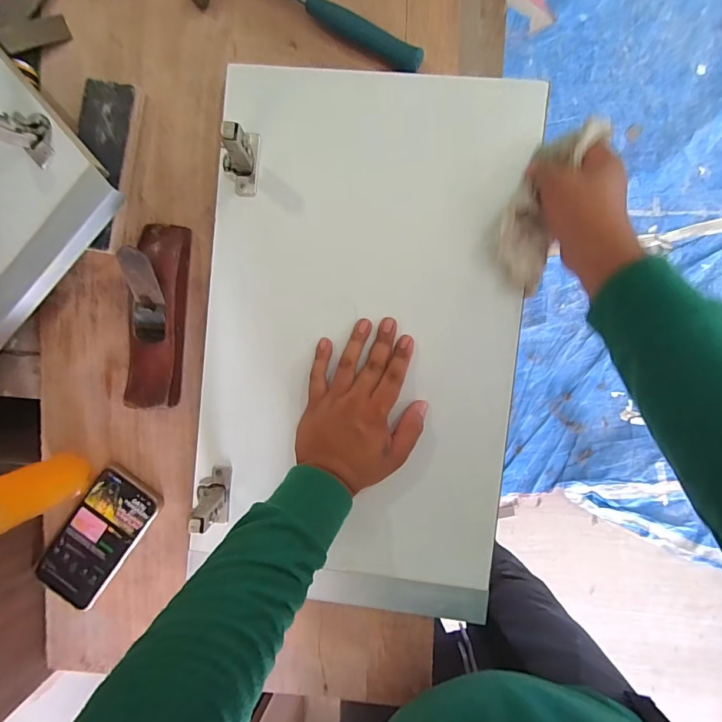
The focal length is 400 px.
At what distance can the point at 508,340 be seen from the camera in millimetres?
399

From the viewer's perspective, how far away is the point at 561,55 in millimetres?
1105

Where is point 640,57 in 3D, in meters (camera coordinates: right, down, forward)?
(0.769, -0.836, 1.110)

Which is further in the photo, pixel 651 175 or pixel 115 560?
pixel 651 175

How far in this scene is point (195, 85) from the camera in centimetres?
43.4

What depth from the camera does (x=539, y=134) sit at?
1.283 feet

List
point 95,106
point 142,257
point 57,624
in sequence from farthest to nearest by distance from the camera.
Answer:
point 57,624 > point 95,106 > point 142,257

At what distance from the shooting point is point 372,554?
41.6 centimetres

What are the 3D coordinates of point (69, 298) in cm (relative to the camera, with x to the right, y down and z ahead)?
(-32.5, -7.0, 45.0)

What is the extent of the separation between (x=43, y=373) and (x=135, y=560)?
0.235 meters

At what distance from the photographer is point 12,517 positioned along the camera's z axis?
36.3 centimetres

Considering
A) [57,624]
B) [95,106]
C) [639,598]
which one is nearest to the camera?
[95,106]

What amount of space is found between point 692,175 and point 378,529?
1.299 metres

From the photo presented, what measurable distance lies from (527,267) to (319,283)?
20.1cm

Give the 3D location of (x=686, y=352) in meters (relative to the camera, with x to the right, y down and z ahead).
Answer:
(0.226, -0.006, 0.280)

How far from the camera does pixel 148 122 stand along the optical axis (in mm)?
435

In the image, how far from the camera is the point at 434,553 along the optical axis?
419mm

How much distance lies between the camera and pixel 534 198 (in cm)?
35.9

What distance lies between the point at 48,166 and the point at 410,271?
1.188ft

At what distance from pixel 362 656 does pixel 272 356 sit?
0.347 meters

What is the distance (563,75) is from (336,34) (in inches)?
39.94

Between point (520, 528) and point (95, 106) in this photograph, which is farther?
point (520, 528)

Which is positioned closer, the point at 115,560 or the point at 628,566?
the point at 115,560
